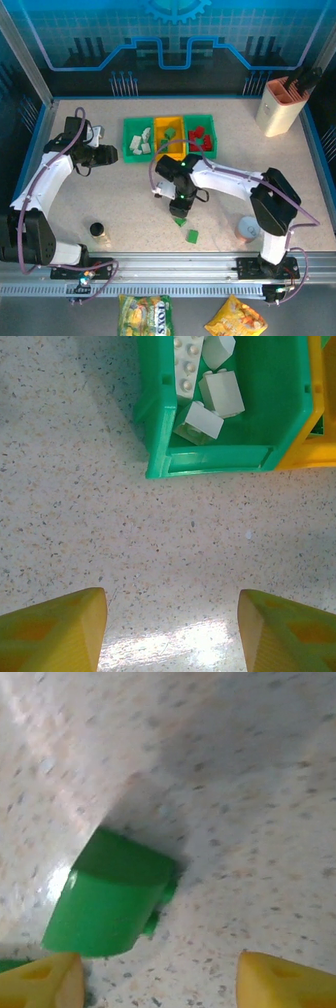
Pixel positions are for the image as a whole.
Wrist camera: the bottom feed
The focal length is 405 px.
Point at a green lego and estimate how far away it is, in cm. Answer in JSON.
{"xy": [110, 907], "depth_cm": 12.2}
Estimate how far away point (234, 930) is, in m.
0.15
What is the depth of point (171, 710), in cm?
12.4
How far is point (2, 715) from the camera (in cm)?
13.1
